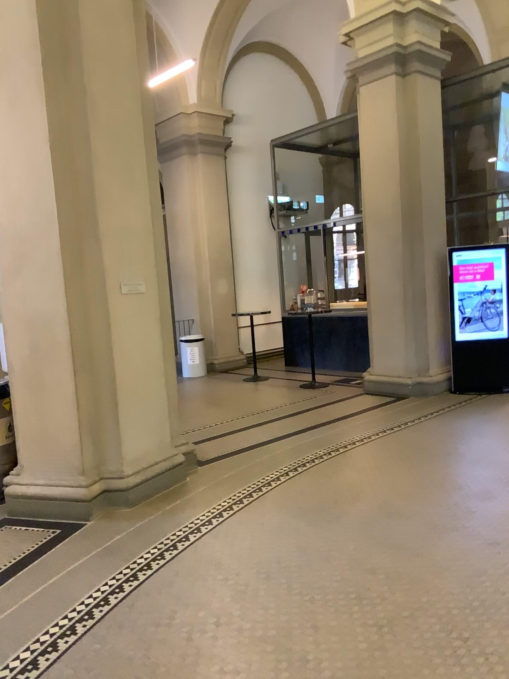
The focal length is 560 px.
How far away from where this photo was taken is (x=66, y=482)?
4008 mm

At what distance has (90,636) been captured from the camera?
2564mm

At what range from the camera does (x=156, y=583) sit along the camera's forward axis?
117 inches

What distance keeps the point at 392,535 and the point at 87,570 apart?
1760 millimetres

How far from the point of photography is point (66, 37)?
150 inches

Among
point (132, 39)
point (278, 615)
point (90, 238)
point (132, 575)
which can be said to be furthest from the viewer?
point (132, 39)

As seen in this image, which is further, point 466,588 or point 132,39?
point 132,39

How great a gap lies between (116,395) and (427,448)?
2643mm

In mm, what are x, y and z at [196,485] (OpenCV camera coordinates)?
(-445, 1192, 4387)

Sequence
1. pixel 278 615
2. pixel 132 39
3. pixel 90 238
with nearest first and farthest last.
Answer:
pixel 278 615, pixel 90 238, pixel 132 39

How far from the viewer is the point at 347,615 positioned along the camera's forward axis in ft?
8.44

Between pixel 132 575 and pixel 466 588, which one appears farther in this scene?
pixel 132 575

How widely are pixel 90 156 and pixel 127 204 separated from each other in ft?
1.41

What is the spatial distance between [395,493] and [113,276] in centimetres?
253

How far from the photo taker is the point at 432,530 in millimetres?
3350

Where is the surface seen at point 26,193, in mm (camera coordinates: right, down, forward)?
(-1575, -961, 3916)

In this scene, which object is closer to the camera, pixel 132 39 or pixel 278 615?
pixel 278 615

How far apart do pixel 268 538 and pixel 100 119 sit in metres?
3.07

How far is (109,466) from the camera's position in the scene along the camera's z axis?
4.14 m

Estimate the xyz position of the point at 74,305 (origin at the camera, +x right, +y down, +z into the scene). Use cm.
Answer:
(-125, -19, 393)

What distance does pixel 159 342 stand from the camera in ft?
14.7

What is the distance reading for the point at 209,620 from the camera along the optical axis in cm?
262

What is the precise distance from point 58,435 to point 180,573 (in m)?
1.47
